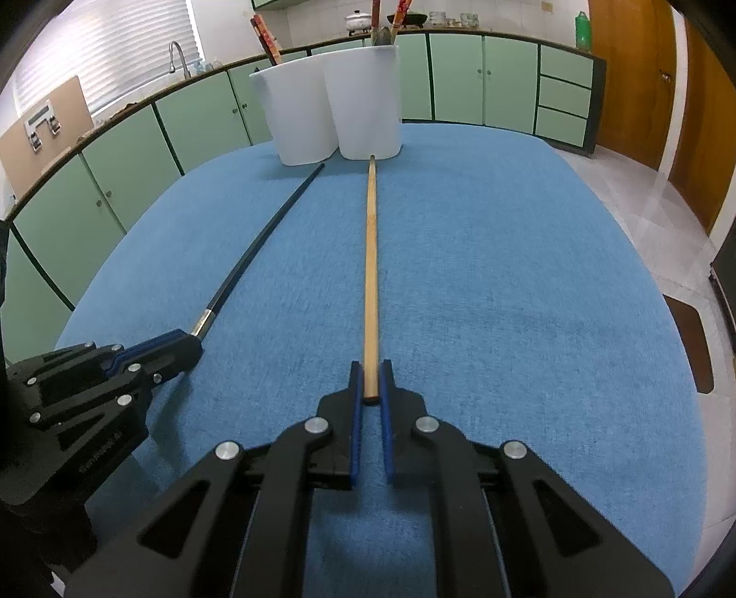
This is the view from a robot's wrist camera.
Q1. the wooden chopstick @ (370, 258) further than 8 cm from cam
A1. yes

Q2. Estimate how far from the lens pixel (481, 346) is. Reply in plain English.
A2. It's roughly 12.5 cm from the lens.

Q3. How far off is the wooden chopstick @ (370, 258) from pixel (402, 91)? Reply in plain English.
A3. roughly 206.1 cm

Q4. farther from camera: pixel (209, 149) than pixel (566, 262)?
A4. yes

